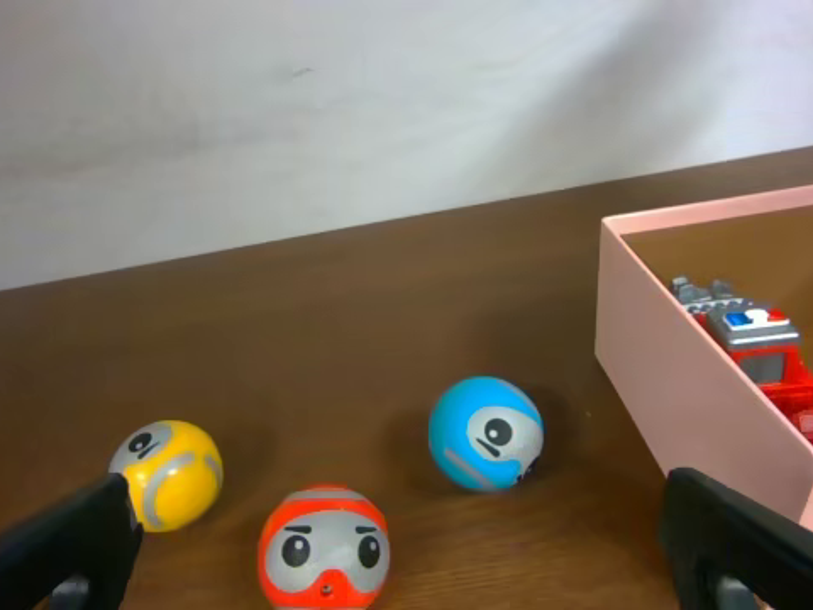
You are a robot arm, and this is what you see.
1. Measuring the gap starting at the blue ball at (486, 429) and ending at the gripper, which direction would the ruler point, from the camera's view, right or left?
left
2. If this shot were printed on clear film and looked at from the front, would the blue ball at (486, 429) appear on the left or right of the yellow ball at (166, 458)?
right
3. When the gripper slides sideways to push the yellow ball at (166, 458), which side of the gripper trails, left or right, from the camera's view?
right
